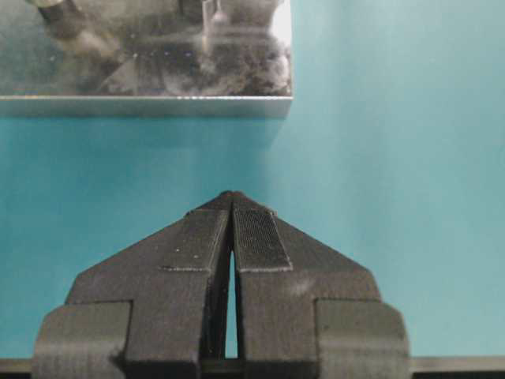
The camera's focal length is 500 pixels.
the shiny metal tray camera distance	23.5 centimetres.
